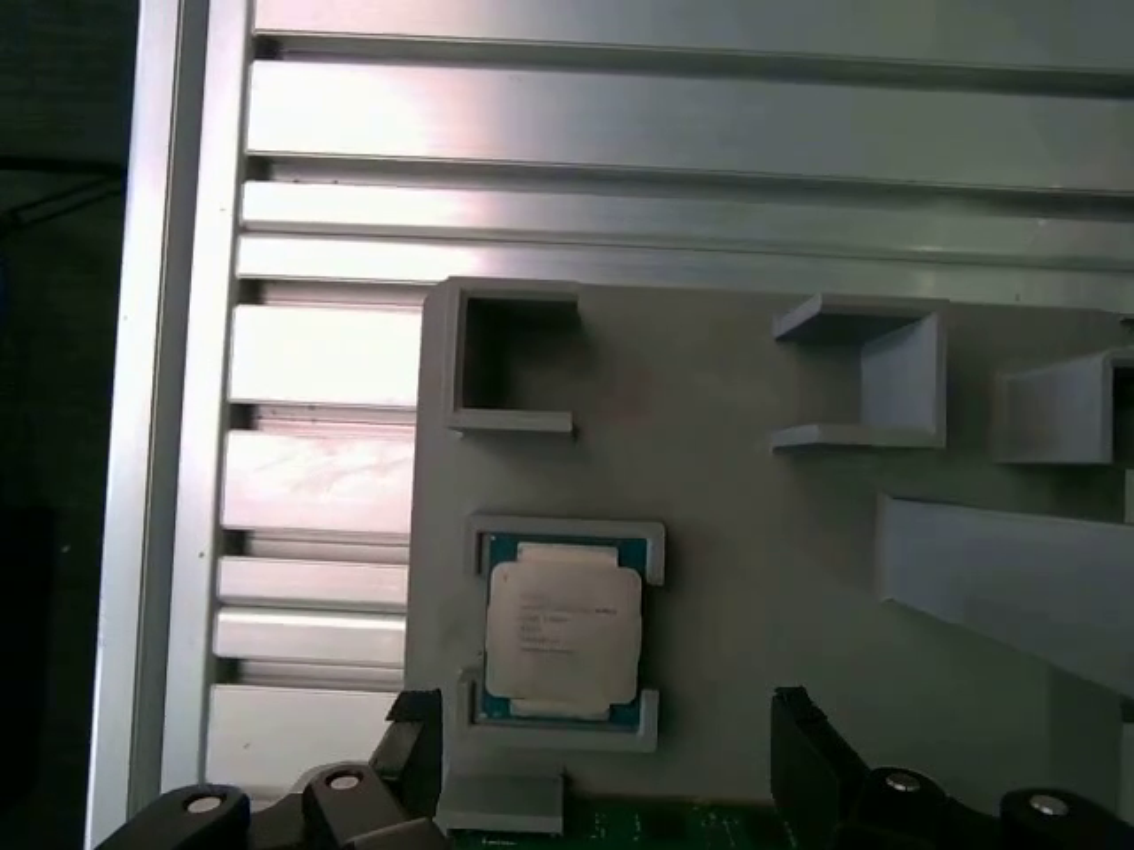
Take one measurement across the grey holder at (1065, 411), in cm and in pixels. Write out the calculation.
Real size ≈ 2.7 cm
Opposite edges: (1064, 362), (1064, 463)
Apparent size = 463 − 362 = 101 px
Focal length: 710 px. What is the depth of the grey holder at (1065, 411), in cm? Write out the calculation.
Distance from the camera = focal length × real size ÷ apparent size = 710 × 2.7 ÷ 101 = 19.0 cm
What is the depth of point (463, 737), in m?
0.198
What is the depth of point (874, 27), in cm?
22.6
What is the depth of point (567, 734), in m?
0.199
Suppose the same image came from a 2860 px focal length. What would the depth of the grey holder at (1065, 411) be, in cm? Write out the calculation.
Distance from the camera = focal length × real size ÷ apparent size = 2860 × 2.7 ÷ 101 = 76.5 cm
